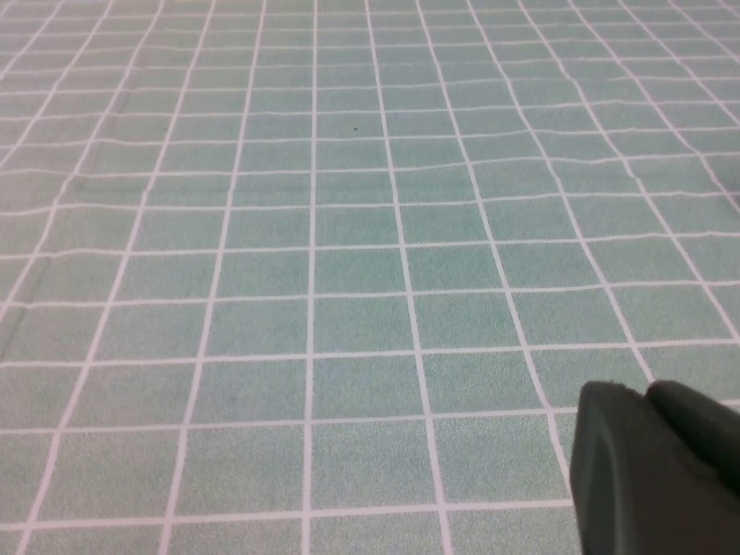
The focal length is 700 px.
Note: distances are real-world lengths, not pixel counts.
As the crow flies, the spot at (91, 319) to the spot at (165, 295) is 0.034 meters.
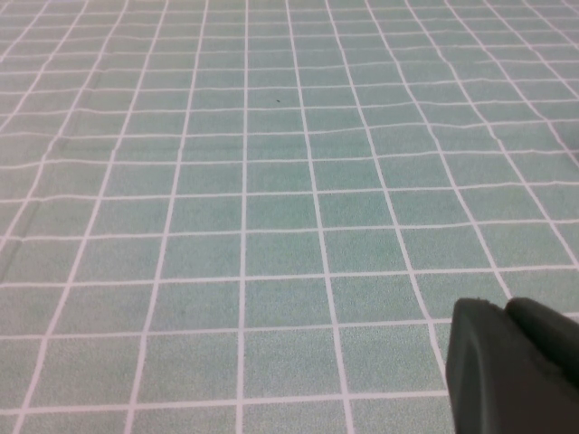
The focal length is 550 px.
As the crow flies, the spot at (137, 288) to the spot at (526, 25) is 0.495 meters.
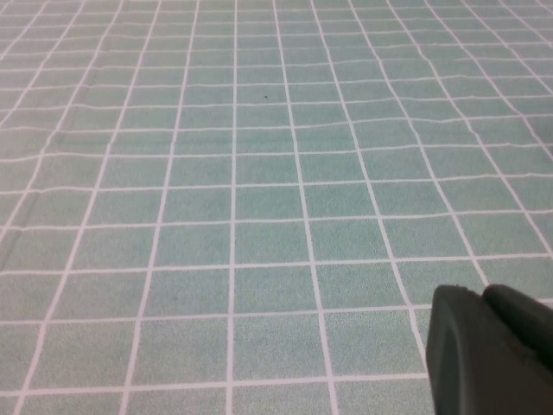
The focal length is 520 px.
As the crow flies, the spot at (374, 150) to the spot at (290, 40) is 0.207 meters.
